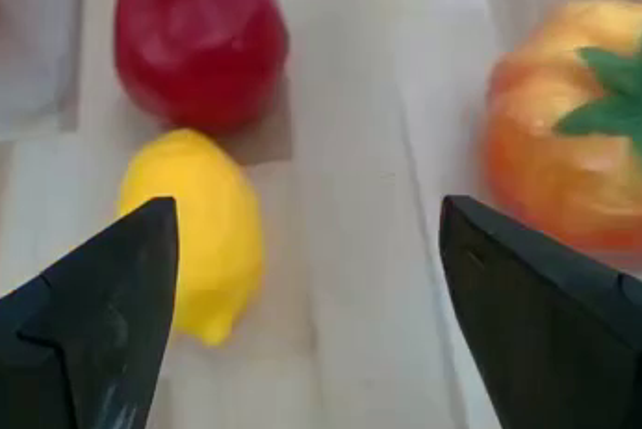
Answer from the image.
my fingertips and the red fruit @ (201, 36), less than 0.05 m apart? no
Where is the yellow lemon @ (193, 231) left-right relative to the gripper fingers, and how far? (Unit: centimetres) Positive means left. 3.1
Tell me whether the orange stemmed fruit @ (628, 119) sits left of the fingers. no
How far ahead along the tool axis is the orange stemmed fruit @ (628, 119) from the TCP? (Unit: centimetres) 5.8
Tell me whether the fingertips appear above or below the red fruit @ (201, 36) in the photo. below
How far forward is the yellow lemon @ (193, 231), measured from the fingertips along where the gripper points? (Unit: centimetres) 7.1
